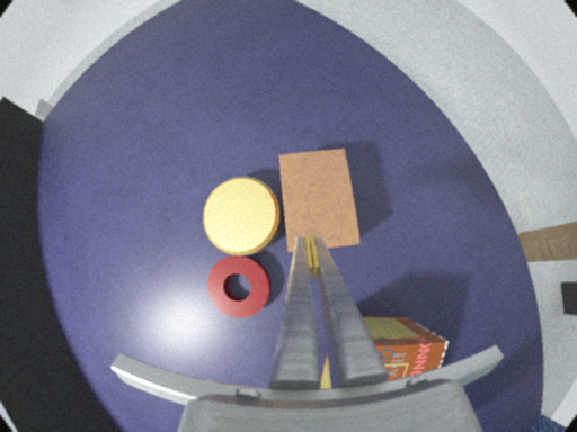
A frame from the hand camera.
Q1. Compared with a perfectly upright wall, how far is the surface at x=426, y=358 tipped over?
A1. 90°

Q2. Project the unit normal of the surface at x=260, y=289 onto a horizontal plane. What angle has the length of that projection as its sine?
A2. 0°

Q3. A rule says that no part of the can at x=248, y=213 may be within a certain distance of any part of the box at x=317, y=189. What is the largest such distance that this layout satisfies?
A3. 0.7 cm

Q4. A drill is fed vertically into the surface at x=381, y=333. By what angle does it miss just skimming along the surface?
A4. 0°

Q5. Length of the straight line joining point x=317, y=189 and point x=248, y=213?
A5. 7.5 cm

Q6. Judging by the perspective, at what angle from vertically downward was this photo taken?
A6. 11°

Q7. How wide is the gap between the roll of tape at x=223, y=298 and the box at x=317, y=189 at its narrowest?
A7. 3.5 cm

